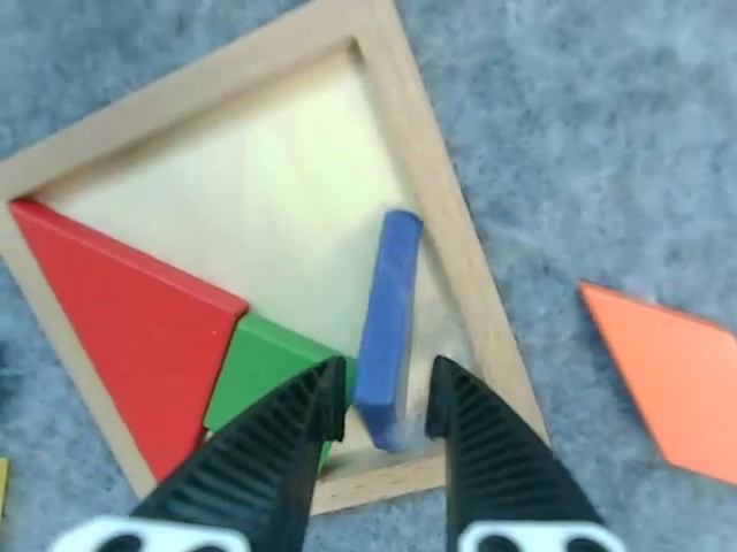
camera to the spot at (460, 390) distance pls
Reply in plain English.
The distance between the lens and the spot at (460, 390) is 11.0 centimeters.
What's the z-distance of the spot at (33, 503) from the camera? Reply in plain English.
The z-distance from the camera to the spot at (33, 503) is 17.5 centimeters.
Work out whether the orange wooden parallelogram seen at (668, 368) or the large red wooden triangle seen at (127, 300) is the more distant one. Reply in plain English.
Of the orange wooden parallelogram seen at (668, 368) and the large red wooden triangle seen at (127, 300), the one farther from the camera is the large red wooden triangle.
